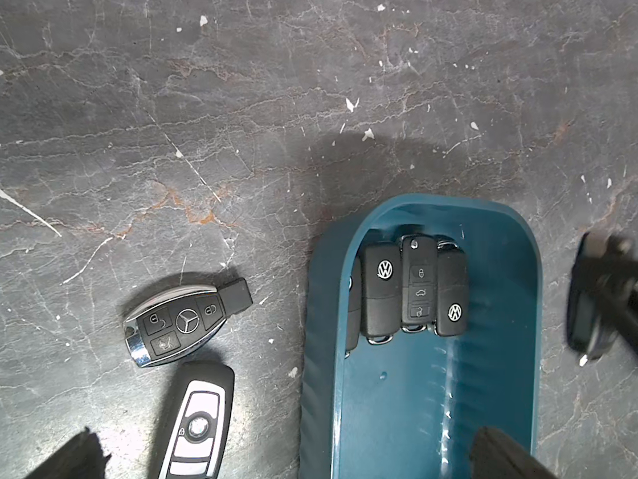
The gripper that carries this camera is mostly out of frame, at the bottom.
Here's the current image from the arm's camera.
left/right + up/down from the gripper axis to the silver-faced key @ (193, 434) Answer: 5.3 centimeters to the left, then 10.3 centimeters down
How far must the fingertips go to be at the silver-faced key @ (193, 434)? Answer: 14.4 centimeters
